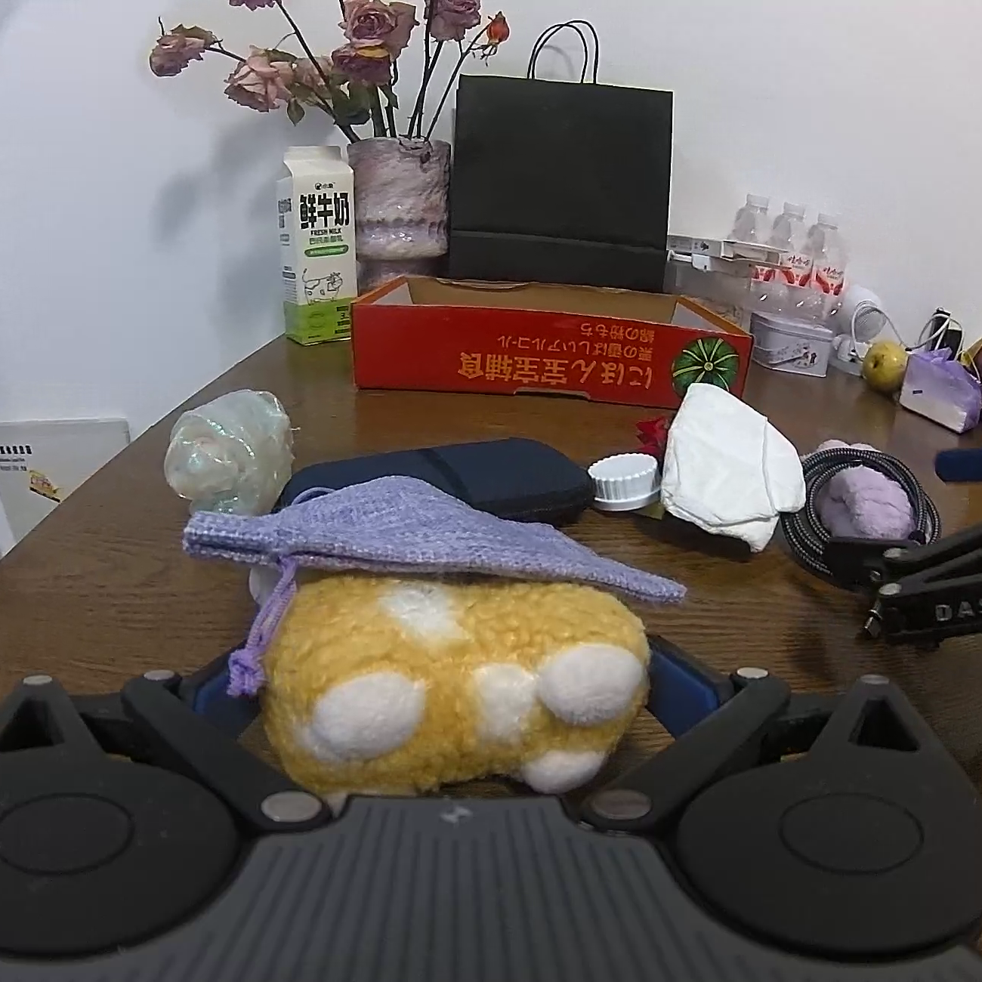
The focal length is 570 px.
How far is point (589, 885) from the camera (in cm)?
4.6
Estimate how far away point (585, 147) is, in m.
0.541
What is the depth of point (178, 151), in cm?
64.2
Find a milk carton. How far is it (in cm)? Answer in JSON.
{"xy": [316, 193], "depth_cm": 53.4}
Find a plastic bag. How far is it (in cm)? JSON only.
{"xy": [227, 461], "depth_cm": 24.1}
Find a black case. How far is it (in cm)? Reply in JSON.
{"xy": [517, 479], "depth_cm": 25.8}
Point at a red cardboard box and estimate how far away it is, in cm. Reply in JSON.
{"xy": [421, 332], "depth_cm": 42.5}
